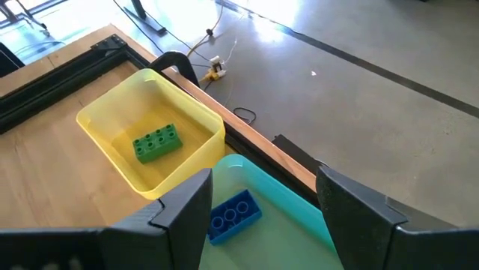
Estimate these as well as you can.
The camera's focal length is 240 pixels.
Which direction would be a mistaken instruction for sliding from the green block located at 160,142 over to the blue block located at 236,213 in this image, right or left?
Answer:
left
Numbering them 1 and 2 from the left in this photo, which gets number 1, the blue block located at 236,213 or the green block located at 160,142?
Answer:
the green block
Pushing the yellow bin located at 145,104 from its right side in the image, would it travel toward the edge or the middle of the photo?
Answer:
the edge
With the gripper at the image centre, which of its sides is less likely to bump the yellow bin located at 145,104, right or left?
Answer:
right
